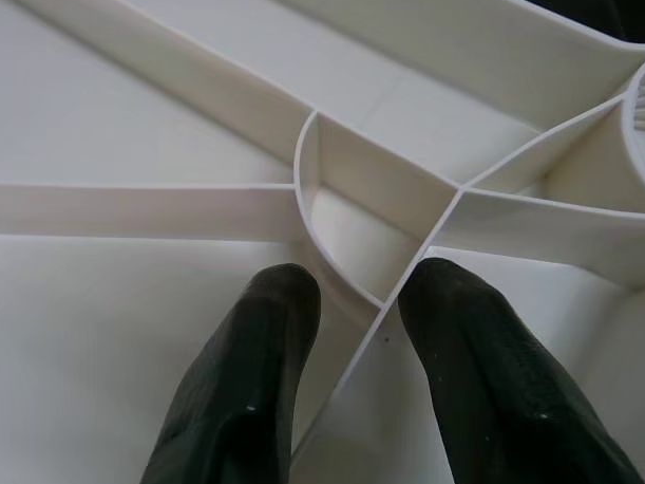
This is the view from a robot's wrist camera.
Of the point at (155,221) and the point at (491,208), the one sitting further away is the point at (155,221).
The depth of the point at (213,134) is 14.4 centimetres.
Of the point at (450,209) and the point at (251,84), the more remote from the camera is the point at (251,84).
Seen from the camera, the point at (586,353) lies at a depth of 10.5 centimetres.
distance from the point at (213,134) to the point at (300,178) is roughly 5.0 centimetres
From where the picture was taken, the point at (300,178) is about 11.0 centimetres away.
